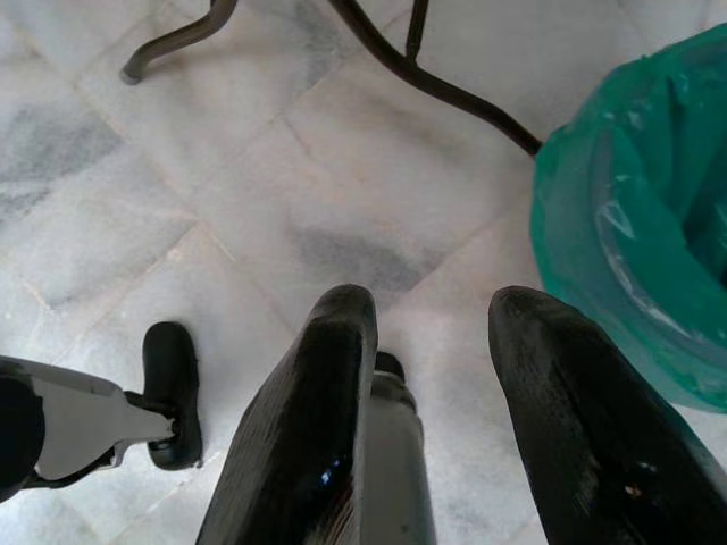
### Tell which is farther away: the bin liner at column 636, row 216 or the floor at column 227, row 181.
The floor.

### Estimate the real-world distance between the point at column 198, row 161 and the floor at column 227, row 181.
5.6 centimetres.

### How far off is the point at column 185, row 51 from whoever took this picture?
71.3 centimetres.

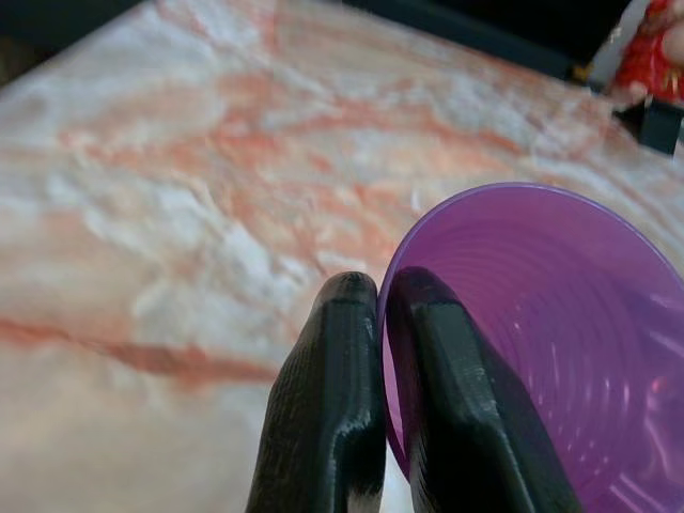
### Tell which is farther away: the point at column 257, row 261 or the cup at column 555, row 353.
The point at column 257, row 261.

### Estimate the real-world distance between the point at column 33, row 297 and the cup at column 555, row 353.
24.4 centimetres.

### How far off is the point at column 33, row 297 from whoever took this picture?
22.5 centimetres.

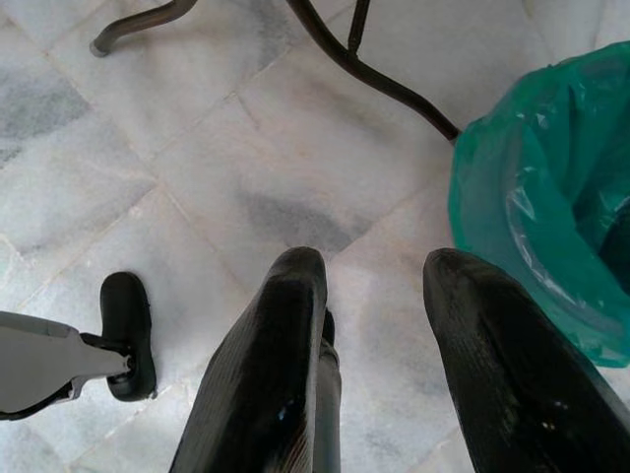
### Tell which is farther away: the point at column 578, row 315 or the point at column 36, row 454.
The point at column 36, row 454.

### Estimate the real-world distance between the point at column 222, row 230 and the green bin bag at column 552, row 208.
46.3 centimetres.

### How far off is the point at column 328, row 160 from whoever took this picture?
65.9 centimetres.

